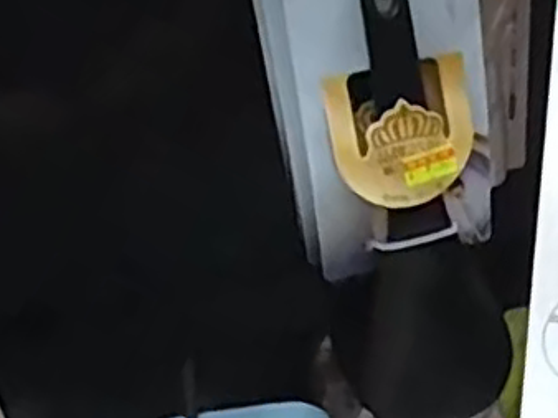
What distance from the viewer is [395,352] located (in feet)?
1.285

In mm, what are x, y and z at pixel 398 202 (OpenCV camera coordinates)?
(47, -3, 375)

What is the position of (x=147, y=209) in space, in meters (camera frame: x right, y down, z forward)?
(-0.090, 0.000, 0.694)

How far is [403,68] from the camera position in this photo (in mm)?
360

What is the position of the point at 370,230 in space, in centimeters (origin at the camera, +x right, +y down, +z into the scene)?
(3.7, 0.9, 38.6)

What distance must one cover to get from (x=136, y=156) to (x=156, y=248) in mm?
68

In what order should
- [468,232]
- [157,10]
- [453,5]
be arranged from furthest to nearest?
[157,10]
[468,232]
[453,5]

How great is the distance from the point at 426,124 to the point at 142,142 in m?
0.352

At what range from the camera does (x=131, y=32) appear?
65.5cm

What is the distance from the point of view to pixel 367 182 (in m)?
0.369

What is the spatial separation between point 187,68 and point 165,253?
133mm

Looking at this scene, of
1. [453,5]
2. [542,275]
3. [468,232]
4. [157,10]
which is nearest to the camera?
[542,275]

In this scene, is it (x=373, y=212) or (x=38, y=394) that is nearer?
(x=373, y=212)

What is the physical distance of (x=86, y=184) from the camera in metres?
0.676

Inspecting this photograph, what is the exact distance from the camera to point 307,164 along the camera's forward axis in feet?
1.224

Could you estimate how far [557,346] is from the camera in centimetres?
29.7

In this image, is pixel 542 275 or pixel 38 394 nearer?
pixel 542 275

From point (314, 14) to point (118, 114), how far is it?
1.135 ft

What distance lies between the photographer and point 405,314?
391 millimetres

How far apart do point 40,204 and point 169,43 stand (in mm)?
137

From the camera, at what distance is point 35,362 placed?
0.688m

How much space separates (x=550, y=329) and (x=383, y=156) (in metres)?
0.102
